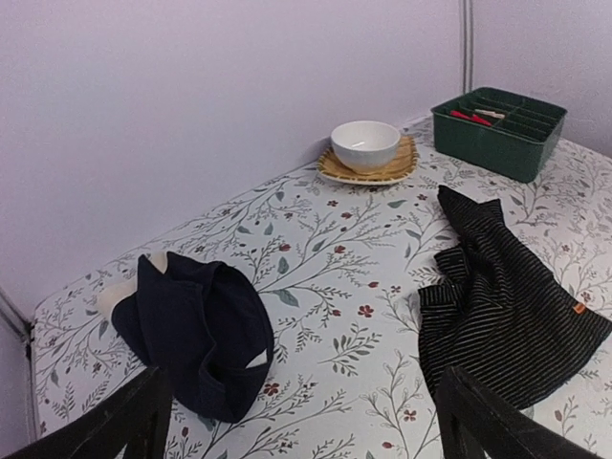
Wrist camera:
Q: Which way must the striped cloth at x=500, y=320 move, left or right in the image, to line up with the gripper?
A: left
Q: What lateral direction should the gripper take to retreat from the dark cloth at x=194, y=320?
A: right
